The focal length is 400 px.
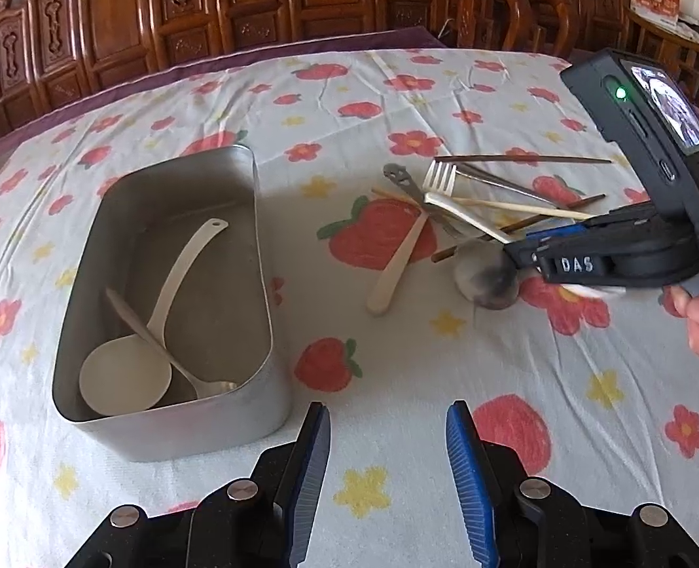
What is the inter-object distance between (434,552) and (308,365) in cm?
12.0

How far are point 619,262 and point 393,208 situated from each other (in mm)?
196

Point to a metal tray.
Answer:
(251, 236)

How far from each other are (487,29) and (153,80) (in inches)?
36.43

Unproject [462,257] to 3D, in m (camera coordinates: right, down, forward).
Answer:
(0.074, -0.018, 0.259)

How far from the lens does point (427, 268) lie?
267 mm

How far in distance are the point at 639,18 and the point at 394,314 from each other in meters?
1.67

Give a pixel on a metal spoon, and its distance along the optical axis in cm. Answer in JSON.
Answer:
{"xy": [154, 336], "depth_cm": 22.5}

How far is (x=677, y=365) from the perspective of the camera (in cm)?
20.0

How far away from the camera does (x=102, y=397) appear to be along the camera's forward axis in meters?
0.18

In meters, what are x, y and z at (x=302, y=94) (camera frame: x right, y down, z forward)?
(-0.066, -0.247, 0.484)

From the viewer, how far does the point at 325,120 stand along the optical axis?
0.43 m

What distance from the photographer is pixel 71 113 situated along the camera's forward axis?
941mm

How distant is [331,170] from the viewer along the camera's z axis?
13.88 inches

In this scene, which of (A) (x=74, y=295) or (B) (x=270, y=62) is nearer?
(A) (x=74, y=295)

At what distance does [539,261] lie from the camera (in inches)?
6.92

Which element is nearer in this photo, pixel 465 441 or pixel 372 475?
pixel 465 441

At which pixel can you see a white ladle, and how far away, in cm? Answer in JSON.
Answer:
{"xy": [127, 375], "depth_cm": 19.7}

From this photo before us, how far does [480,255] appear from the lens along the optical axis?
253mm

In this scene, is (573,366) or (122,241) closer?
(573,366)
